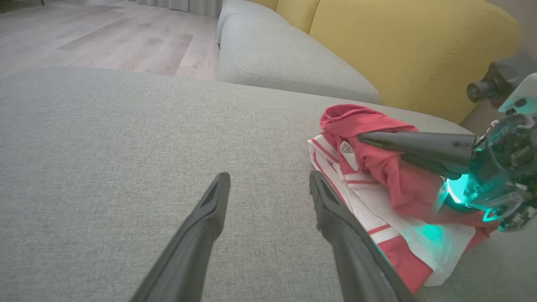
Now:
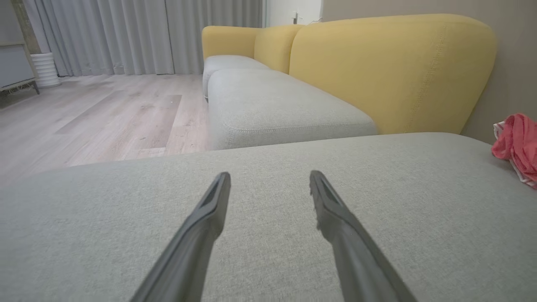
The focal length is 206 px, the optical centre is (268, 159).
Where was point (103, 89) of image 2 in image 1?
[112, 13]
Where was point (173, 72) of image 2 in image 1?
[188, 10]
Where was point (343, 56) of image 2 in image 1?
[368, 24]
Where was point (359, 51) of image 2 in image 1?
[385, 21]
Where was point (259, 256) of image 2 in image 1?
[249, 157]
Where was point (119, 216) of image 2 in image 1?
[130, 107]
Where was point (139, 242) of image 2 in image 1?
[147, 127]
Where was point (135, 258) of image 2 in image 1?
[143, 136]
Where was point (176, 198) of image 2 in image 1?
[182, 105]
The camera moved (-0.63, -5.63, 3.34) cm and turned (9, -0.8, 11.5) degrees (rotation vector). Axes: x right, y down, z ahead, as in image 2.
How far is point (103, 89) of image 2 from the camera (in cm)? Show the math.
In image 1: (112, 13)
Lens distortion: too large to triangulate
Depth ≈ 228.1 cm
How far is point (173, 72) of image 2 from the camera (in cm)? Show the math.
In image 1: (188, 10)
Lens distortion: too large to triangulate
Depth ≈ 330.0 cm
